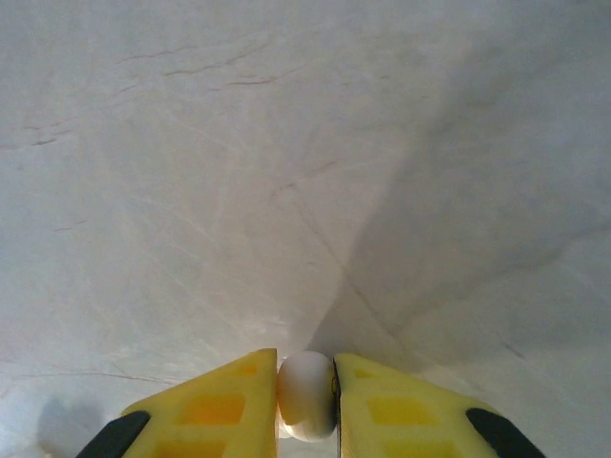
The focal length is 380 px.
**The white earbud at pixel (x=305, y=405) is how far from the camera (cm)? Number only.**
8

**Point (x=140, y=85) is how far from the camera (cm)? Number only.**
10

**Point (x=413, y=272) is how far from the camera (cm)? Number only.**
8

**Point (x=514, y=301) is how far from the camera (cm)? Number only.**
8

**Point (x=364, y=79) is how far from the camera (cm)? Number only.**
8

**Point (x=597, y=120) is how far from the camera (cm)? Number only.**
6

